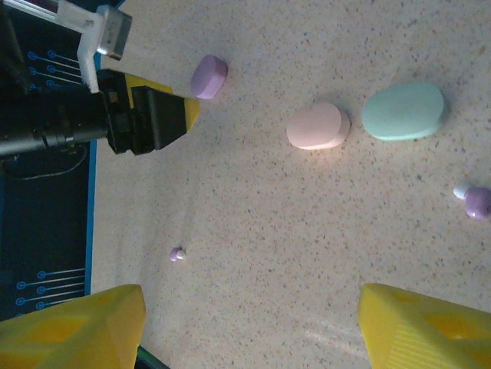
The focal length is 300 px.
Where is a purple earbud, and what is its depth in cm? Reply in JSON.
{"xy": [478, 201], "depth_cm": 20.0}
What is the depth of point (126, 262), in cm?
59.3
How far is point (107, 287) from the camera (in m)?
0.657
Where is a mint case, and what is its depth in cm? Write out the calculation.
Position in the image: (403, 111)
Opposite edges: (400, 84), (408, 139)
Apparent span = √((408 − 400)² + (139 − 84)²) = 56 px
Physical span ≈ 4.2 cm
Depth = focal length × physical span ÷ apparent span = 300 × 4.2 ÷ 56 = 22.5 cm
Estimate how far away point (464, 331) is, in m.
0.069
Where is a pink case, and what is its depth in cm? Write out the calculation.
Position in the image: (317, 125)
Opposite edges: (287, 125), (350, 125)
Apparent span = 350 − 287 = 63 px
Physical span ≈ 6.0 cm
Depth = focal length × physical span ÷ apparent span = 300 × 6.0 ÷ 63 = 28.6 cm
